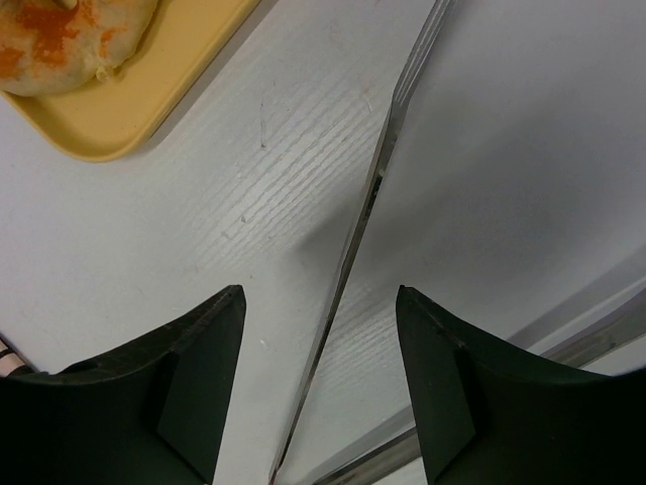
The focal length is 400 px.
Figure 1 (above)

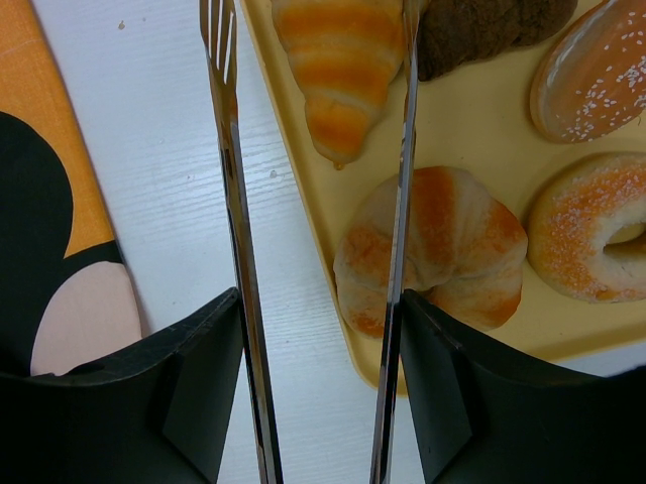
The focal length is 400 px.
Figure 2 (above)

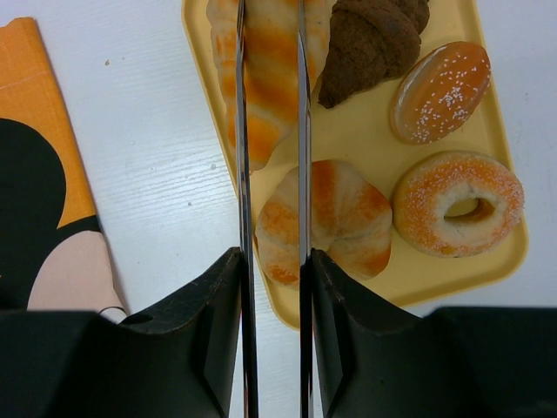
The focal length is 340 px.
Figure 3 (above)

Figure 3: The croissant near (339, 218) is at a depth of 242 mm.
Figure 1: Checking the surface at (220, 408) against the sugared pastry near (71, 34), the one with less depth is the surface at (220, 408).
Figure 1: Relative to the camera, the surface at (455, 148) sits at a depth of 163 mm.
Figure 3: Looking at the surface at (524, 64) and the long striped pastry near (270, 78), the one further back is the surface at (524, 64).
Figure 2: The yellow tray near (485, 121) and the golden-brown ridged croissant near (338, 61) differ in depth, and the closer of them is the golden-brown ridged croissant.
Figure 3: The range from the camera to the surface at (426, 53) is 271 mm.
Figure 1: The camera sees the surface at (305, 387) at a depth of 203 mm.
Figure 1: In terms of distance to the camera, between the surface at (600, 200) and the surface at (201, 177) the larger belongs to the surface at (201, 177).
